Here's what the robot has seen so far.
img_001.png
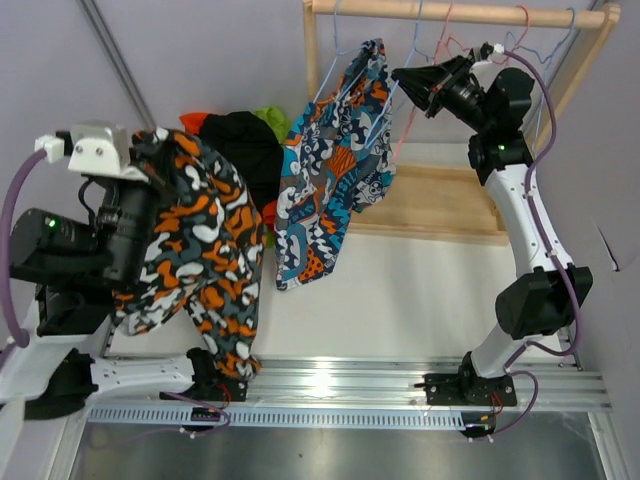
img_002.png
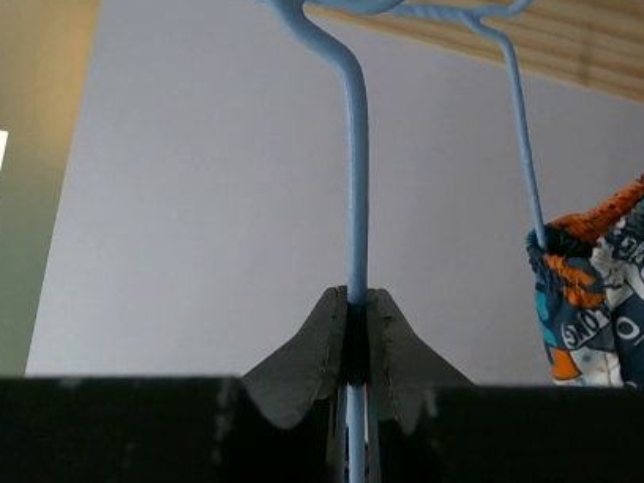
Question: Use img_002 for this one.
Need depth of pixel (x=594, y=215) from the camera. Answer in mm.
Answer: Looks like 266mm.

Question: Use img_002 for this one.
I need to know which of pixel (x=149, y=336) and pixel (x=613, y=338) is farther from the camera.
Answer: Pixel (x=149, y=336) is farther.

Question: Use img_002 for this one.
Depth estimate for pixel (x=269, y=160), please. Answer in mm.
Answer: Its depth is about 822mm.

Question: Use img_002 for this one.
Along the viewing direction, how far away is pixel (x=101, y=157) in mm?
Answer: About 838mm.

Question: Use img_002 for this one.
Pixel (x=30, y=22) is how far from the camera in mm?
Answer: Looks like 855mm.

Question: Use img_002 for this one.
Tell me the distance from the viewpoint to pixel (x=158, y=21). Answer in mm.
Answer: It's about 803mm away.

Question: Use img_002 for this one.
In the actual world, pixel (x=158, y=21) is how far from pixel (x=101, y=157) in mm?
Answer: I get 195mm.

